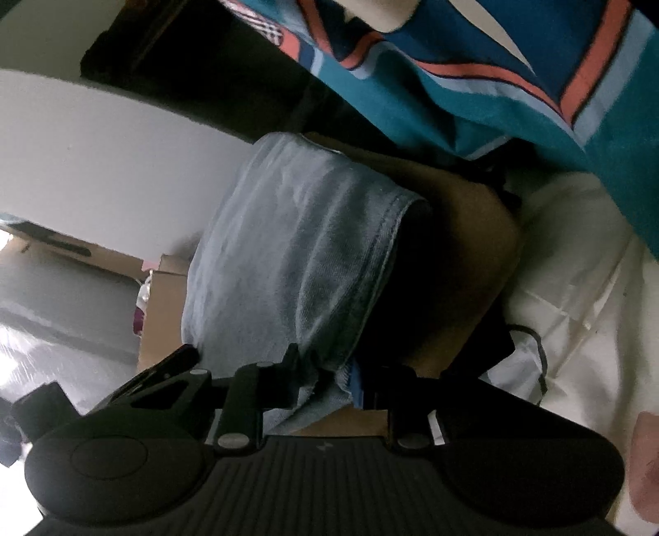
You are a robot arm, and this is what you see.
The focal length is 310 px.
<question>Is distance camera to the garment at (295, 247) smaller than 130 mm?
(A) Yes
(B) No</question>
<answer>(B)</answer>
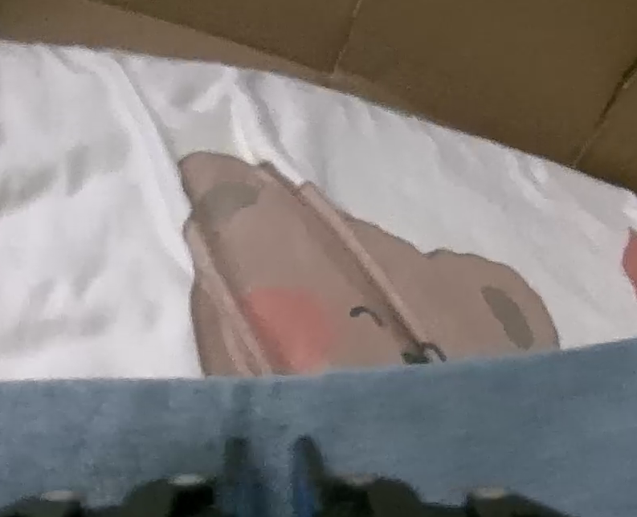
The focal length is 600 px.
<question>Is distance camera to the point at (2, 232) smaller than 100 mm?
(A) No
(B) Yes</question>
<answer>(A)</answer>
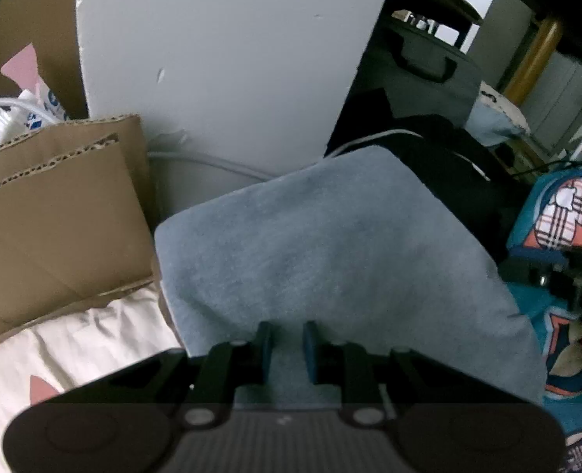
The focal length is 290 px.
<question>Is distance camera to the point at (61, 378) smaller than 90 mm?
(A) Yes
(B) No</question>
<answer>(B)</answer>
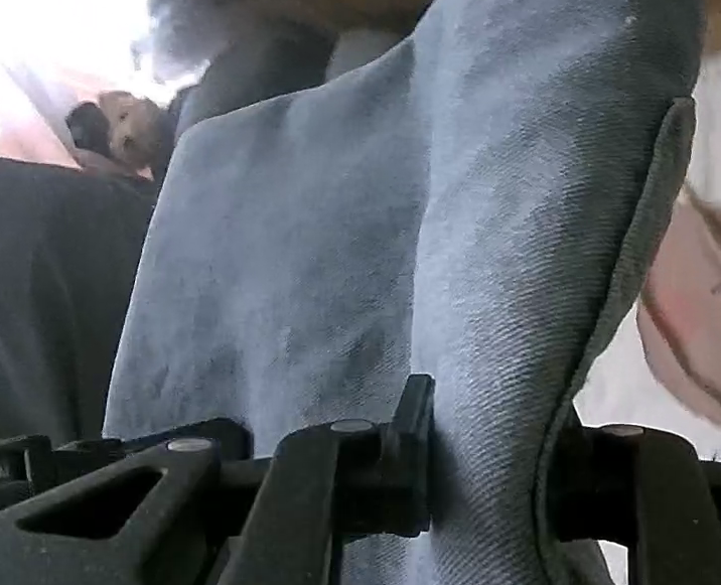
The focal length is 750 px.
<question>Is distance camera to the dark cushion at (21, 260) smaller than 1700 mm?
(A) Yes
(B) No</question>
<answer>(A)</answer>
